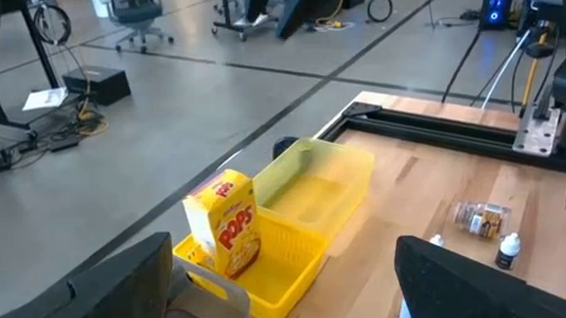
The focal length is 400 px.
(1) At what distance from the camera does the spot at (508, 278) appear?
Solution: The camera is 0.08 m from the spot at (508, 278).
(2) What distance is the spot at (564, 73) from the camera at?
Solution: 0.57 m or so.
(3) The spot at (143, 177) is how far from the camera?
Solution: Somewhere near 2.25 m.
